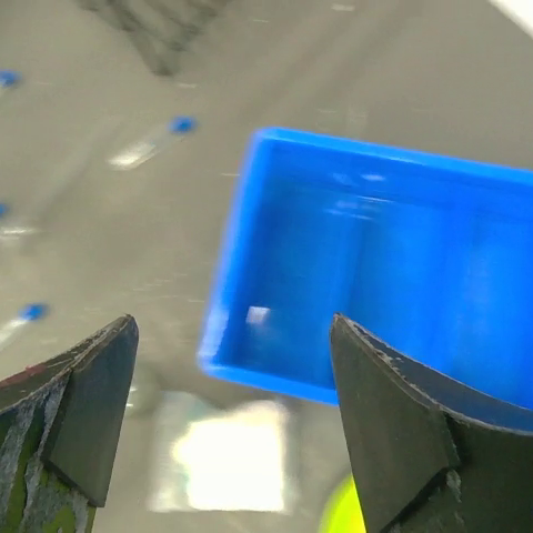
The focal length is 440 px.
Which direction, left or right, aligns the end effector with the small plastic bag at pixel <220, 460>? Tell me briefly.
Looks like left.
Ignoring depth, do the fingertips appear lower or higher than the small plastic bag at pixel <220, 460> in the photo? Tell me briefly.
The fingertips are higher in the photo.
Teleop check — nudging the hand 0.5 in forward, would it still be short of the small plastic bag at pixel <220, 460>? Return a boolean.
True
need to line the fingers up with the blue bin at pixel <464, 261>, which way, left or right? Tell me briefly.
Confirmed: right.
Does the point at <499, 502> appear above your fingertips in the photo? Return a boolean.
False.
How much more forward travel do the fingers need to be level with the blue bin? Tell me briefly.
Approx. 6.9 in.
